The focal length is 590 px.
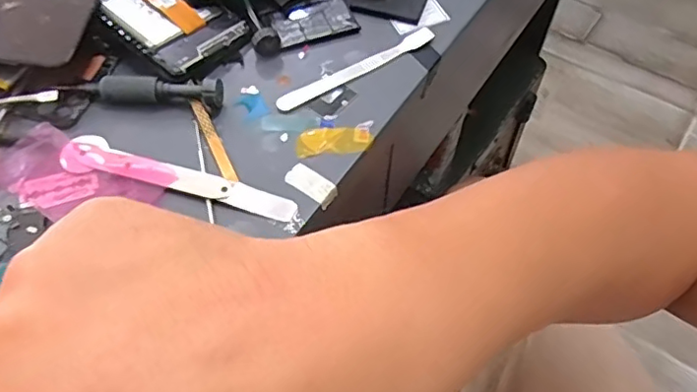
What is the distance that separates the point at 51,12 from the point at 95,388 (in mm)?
318

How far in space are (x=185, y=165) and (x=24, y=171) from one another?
92 mm

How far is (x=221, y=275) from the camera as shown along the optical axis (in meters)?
0.15

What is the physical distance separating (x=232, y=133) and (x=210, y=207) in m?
0.05

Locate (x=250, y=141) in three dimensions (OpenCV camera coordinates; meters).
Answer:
(-0.059, -0.033, 0.353)

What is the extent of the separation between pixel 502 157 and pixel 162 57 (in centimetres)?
75.0

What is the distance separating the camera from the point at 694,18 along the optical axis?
5.001 ft

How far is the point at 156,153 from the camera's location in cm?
34.6

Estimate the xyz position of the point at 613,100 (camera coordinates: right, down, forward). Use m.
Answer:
(0.623, -0.223, 1.371)

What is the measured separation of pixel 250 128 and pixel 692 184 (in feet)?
0.78

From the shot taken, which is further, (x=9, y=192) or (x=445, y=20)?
(x=445, y=20)

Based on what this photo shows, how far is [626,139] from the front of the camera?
1314mm

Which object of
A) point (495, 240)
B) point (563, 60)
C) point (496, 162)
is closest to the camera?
point (495, 240)

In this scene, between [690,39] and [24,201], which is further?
[690,39]

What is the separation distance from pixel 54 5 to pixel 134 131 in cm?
10.1

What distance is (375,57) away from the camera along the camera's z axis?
0.39m

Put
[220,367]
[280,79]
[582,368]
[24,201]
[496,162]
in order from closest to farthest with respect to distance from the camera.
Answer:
[220,367], [24,201], [280,79], [582,368], [496,162]

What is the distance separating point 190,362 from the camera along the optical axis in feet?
0.44

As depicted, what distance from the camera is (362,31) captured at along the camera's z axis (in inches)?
16.02

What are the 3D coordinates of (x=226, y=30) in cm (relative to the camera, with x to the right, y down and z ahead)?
(-8.1, -11.0, 38.8)

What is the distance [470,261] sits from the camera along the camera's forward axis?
18.2 centimetres

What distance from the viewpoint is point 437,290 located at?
168 millimetres

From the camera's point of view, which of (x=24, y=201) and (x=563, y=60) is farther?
(x=563, y=60)
